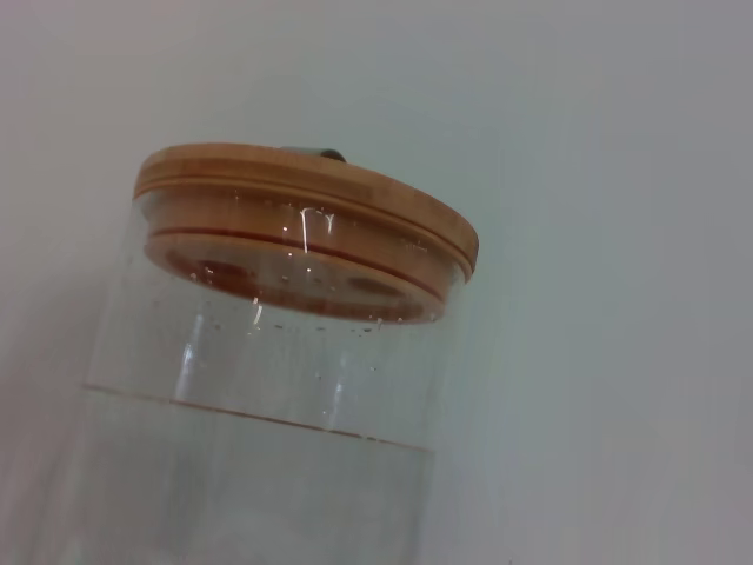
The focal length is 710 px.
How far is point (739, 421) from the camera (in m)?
0.433
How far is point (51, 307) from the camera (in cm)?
37.0
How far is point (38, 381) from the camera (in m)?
0.364
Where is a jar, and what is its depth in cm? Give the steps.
Pixel: (262, 385)
Endpoints: (98, 340), (437, 410)
Size in pixels = √((437 - 98)² + (410 - 340)²) = 346 px
Real size ≈ 18.6 cm
Depth = focal length · real size / size in pixels = 710 · 18.6 / 346 = 38.2 cm
